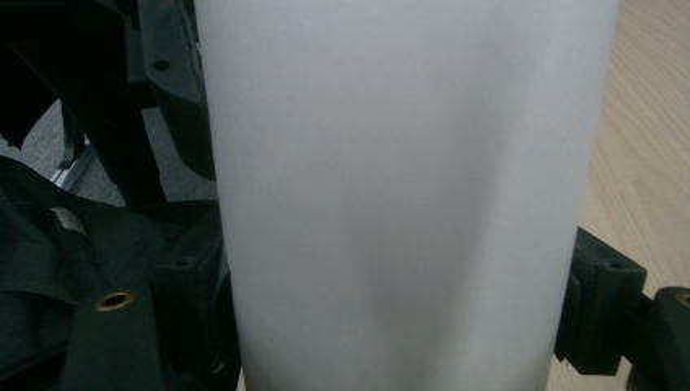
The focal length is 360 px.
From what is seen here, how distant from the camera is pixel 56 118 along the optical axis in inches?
48.86

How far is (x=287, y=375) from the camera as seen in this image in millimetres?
64

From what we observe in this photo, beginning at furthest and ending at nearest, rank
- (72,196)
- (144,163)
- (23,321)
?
(144,163) > (72,196) > (23,321)

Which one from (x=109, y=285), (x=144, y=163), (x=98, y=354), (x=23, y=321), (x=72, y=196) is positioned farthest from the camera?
(x=144, y=163)

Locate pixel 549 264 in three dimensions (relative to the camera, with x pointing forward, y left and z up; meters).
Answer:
(0.061, -0.035, -0.012)

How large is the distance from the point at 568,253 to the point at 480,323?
2.2cm

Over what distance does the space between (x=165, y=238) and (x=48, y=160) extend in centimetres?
113.3

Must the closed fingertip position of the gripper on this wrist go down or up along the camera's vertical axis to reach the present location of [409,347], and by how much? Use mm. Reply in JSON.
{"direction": "down", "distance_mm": 19}

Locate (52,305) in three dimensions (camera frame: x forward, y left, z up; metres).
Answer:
(0.230, 0.191, -0.072)

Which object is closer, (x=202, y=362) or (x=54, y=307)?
(x=202, y=362)

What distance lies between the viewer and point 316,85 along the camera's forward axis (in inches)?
1.90

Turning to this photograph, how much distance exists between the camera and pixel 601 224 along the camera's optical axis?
0.215m

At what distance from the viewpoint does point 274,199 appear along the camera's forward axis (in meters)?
0.055

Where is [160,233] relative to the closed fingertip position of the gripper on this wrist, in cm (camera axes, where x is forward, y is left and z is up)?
(21.8, 18.2, -3.0)

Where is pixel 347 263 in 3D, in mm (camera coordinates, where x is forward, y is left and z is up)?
(55, 0, -11)

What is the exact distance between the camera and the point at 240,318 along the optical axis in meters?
0.069

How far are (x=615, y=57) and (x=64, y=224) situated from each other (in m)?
0.502

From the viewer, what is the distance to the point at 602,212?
22.0 centimetres

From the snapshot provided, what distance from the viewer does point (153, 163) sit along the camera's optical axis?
1.503 ft

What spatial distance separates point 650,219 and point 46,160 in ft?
4.816

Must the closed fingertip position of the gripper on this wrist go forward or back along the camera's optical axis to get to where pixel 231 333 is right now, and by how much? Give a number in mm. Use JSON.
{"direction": "back", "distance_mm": 39}

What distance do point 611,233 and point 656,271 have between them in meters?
0.028

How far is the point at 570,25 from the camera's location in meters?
0.048

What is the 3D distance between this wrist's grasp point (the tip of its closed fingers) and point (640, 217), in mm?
204

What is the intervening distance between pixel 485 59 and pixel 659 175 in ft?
0.899

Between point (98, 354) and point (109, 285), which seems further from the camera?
point (109, 285)

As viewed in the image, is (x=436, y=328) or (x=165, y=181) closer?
(x=436, y=328)
